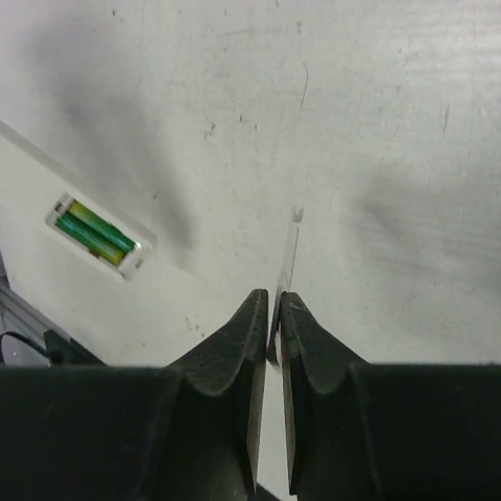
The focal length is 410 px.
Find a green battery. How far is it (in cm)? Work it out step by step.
Pixel: (75, 229)
Opposite edges: (58, 217), (120, 261)
Size in the image = √((120 - 58)² + (261 - 217)²) = 76 px
Real size ≈ 4.4 cm
Depth = focal length · real size / size in the image = 410 · 4.4 / 76 = 23.7 cm
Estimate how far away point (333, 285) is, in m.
0.214
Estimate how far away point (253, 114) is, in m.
0.216
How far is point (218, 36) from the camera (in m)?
0.216
